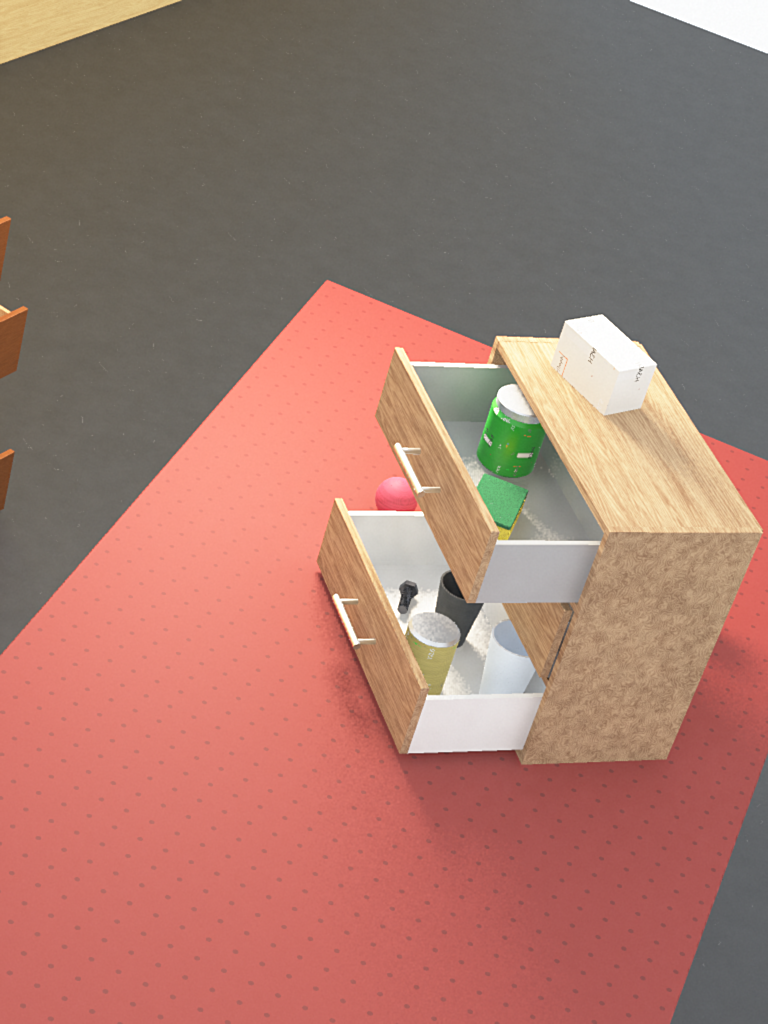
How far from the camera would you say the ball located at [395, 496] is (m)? about 3.65 metres
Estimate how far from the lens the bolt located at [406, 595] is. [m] about 3.49 metres
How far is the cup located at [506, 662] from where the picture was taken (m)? about 3.31 metres
